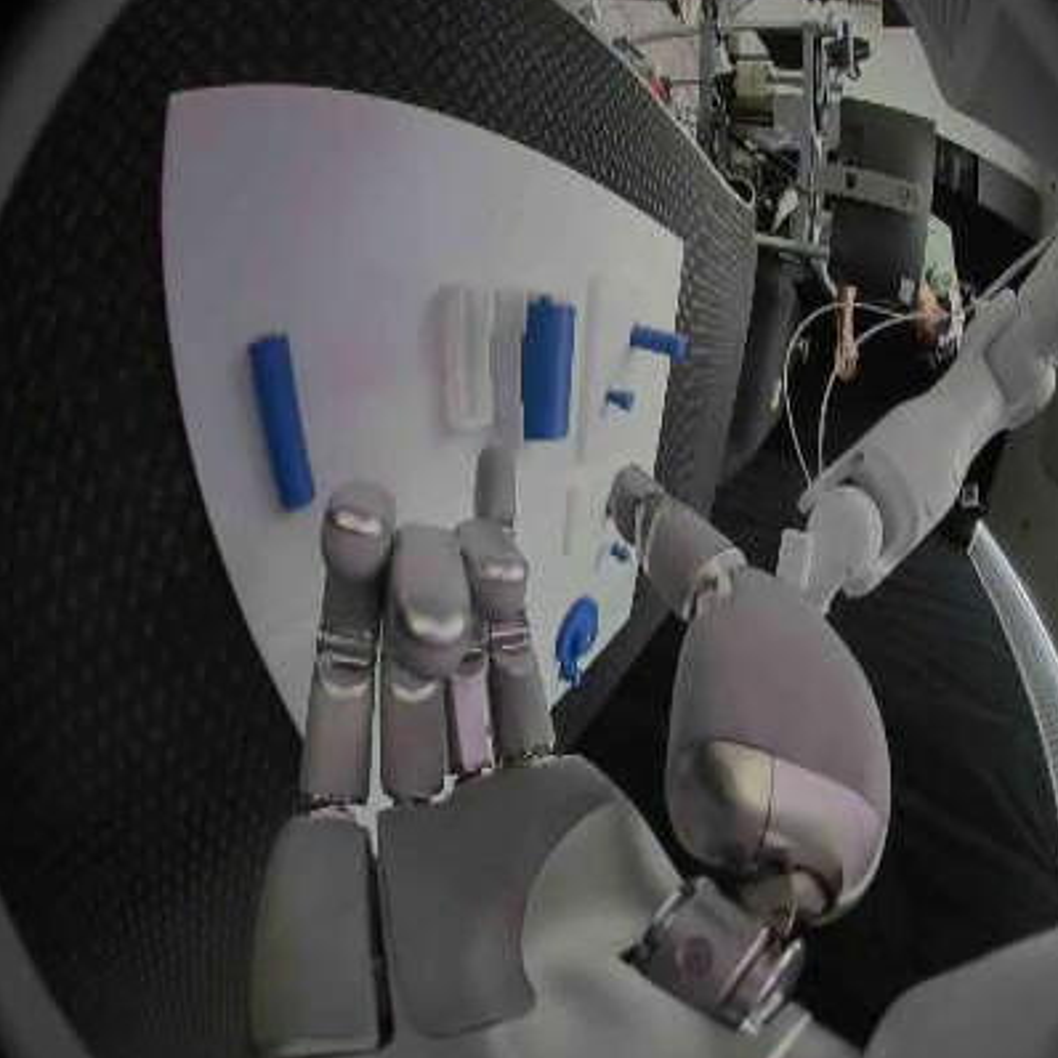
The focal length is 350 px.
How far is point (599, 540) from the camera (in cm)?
33.7
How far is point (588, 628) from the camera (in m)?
0.345
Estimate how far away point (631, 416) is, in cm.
30.7
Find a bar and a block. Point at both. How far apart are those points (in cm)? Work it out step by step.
Bar: at (275, 416), depth: about 9.2 cm
Block: at (548, 362), depth: about 17.1 cm
Offset across the image: about 9.9 cm
Depth offset = 17.1 - 9.2 = 7.9 cm
Distance = sqrt(offset across the image^2 + depth offset^2) = sqrt(9.9^2 + 7.9^2) = 12.7 cm
